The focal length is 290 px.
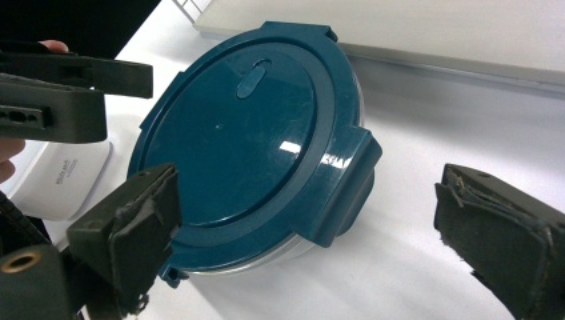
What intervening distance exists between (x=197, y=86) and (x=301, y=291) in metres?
0.141

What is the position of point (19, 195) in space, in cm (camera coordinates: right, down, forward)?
(-24.2, 3.3, 26.5)

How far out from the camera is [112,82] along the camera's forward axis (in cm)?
20.1

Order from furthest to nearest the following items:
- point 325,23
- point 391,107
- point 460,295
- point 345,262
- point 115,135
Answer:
1. point 115,135
2. point 325,23
3. point 391,107
4. point 345,262
5. point 460,295

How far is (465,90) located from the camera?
17.5 cm

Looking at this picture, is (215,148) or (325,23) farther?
(325,23)

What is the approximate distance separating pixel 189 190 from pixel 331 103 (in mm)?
82

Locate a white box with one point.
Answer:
(63, 180)

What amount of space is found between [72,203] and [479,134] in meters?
0.363

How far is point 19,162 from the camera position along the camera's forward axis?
27.9cm

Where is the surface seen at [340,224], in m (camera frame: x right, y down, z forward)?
(0.024, 0.027, 0.118)

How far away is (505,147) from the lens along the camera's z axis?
0.499ft

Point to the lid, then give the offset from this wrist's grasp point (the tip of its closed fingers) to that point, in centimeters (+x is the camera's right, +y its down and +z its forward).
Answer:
(233, 140), offset (-3.3, -1.6, 3.5)

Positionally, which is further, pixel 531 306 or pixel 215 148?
pixel 215 148

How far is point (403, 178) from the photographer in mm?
170

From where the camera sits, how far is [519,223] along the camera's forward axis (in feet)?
0.205

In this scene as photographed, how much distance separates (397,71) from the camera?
203mm

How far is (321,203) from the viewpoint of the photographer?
0.365ft

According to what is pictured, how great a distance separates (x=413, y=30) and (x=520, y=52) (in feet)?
0.208
